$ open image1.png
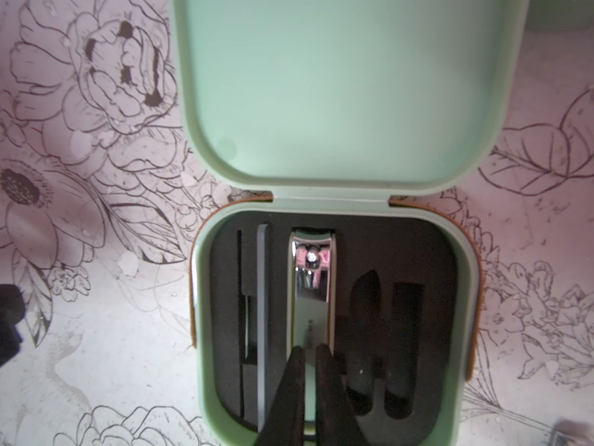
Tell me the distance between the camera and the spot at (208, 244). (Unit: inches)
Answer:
4.0 inches
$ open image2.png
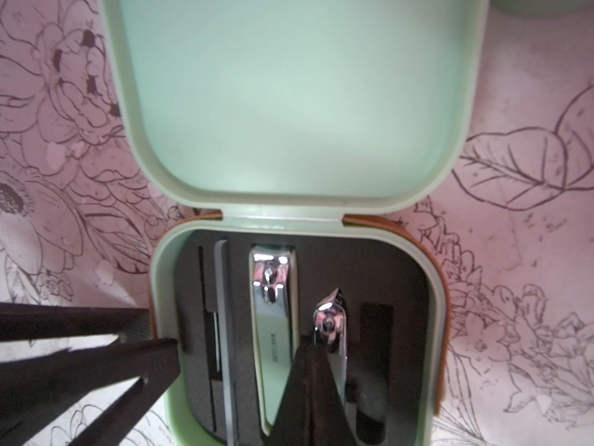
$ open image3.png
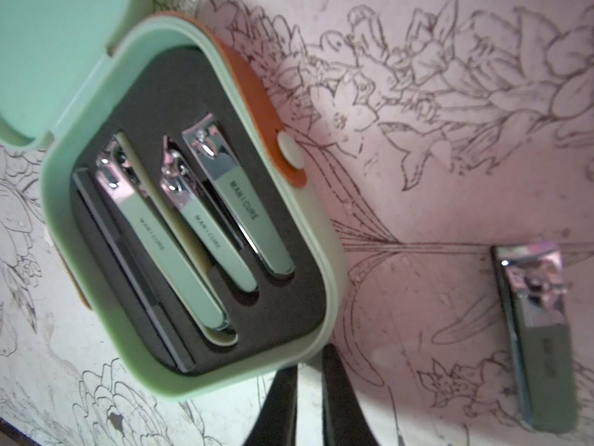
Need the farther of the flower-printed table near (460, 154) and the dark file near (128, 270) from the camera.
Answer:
The dark file
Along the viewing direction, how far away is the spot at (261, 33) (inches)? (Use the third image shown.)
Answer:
3.1 inches
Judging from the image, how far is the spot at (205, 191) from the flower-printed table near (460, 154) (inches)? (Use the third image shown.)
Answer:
3.2 inches
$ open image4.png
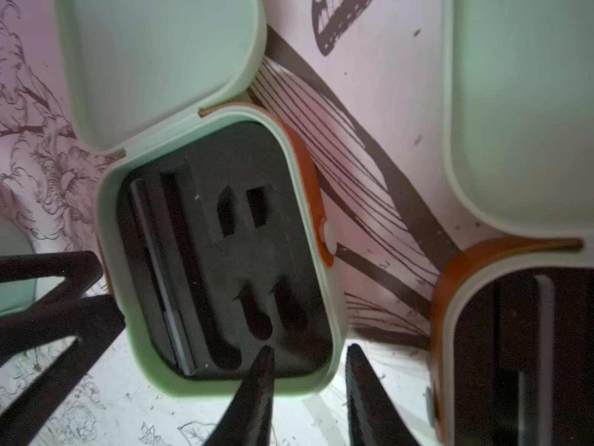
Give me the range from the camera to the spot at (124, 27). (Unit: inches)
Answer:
5.0 inches
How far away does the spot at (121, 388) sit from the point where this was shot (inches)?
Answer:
6.5 inches
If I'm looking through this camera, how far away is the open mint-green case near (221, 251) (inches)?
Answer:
4.5 inches
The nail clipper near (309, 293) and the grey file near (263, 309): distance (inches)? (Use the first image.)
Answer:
0.8 inches
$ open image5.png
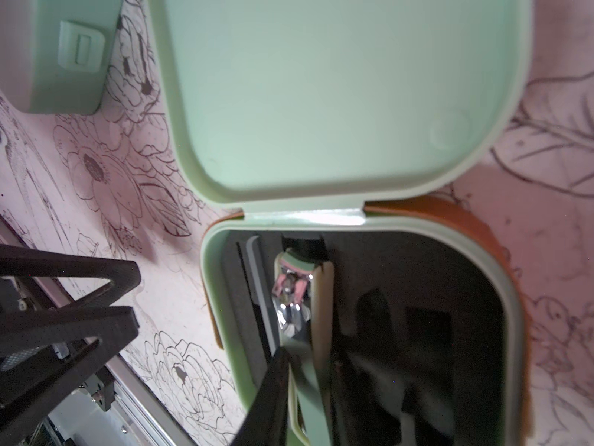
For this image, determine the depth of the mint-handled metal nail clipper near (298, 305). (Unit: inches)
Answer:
3.3 inches
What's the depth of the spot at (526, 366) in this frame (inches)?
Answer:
2.4 inches
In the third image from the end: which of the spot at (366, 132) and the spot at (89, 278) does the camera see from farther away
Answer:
The spot at (89, 278)
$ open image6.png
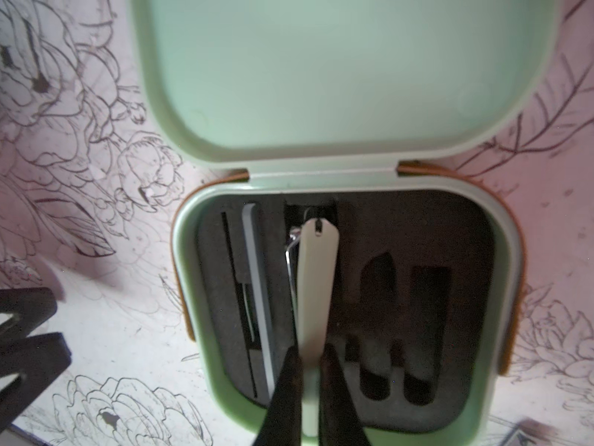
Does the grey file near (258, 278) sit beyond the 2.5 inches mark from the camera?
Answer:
Yes
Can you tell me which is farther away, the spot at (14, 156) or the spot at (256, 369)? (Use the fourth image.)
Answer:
The spot at (14, 156)
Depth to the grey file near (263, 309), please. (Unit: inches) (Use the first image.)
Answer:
4.1 inches
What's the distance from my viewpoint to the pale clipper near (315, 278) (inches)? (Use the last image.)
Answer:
3.1 inches
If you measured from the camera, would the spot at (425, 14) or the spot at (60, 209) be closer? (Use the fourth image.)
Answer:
The spot at (425, 14)
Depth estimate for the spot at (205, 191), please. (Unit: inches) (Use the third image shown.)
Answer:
3.5 inches
